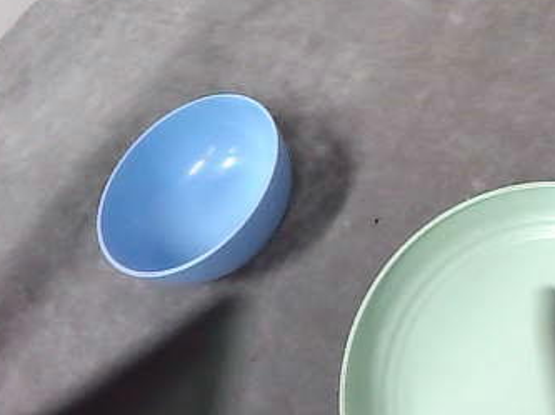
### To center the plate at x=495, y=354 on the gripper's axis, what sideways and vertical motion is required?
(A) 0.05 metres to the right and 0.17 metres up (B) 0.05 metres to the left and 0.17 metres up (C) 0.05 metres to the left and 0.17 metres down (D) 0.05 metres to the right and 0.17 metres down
D

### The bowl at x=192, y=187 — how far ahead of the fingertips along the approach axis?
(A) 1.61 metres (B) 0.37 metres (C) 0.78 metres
B

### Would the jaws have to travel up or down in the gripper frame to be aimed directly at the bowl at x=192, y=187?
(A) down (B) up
A

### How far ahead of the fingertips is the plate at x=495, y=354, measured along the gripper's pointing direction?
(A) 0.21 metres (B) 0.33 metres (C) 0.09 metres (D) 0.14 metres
A

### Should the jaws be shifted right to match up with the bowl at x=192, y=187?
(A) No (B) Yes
A

